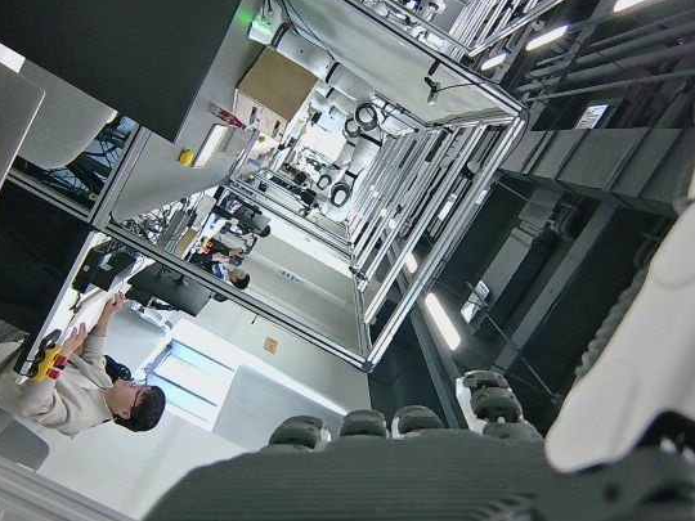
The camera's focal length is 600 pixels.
* **farther object (the spot at pixel (678, 444) | the spot at pixel (49, 324)):** the spot at pixel (49, 324)
* **farther object (the spot at pixel (413, 508) | the spot at pixel (22, 255)):** the spot at pixel (22, 255)
* **farther object (the spot at pixel (113, 201) | the spot at pixel (644, 323)):** the spot at pixel (113, 201)
* **the spot at pixel (686, 350) distance from viewpoint:** 9.2 centimetres
